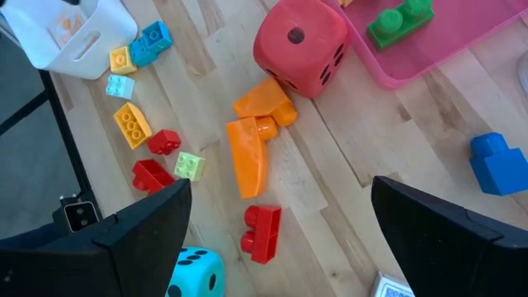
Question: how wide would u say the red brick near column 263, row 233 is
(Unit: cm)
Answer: 4.0 centimeters

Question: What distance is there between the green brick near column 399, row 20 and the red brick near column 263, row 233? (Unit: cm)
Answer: 27.6 centimeters

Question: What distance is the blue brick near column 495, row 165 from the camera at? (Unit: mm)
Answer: 253 millimeters

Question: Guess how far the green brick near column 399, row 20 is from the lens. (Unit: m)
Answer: 0.279 meters

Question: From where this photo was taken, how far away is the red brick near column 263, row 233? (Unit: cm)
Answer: 31.1 centimeters

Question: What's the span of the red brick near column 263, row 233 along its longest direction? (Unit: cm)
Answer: 6.7 centimeters

